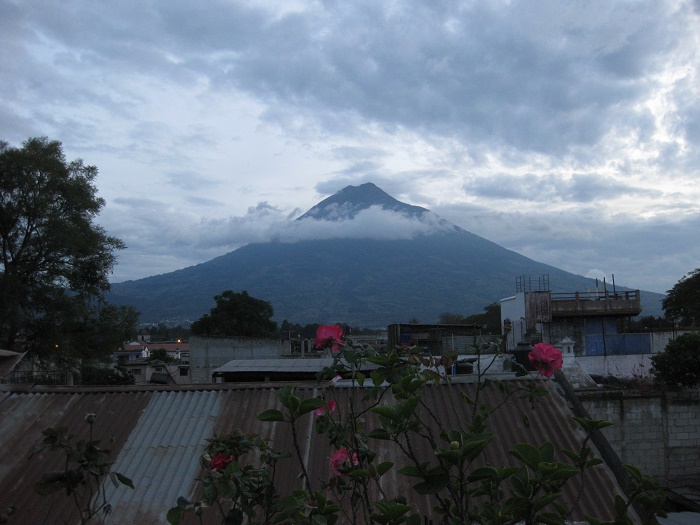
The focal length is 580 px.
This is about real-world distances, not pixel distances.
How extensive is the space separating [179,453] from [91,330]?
1369 centimetres

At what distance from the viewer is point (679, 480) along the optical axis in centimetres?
1327

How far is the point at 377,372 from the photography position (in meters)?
2.40

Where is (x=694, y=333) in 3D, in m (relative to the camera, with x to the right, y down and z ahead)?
(9.23, 1.90, 15.50)

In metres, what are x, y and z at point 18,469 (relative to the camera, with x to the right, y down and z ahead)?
(-3.33, 2.08, 5.82)

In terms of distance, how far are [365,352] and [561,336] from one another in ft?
84.1

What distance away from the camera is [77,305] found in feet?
58.3

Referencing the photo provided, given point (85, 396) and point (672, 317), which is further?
point (672, 317)

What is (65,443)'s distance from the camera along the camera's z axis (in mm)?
2260

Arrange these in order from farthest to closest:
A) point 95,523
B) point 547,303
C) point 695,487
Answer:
point 547,303, point 695,487, point 95,523

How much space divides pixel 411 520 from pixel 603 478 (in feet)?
15.0

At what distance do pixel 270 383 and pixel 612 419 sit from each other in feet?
30.3

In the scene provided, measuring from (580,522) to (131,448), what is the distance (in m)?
4.41

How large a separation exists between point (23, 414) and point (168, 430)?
1738mm

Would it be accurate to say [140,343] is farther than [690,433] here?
Yes

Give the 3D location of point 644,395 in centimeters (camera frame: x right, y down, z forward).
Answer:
(689, 311, 1353)

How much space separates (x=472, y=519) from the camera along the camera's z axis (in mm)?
1934

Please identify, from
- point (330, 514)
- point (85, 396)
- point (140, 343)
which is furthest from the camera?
point (140, 343)

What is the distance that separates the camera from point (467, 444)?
1724 mm

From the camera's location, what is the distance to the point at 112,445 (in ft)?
18.5

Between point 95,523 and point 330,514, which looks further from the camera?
point 95,523

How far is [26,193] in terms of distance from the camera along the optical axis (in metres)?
17.2

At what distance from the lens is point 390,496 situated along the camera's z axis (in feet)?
18.0
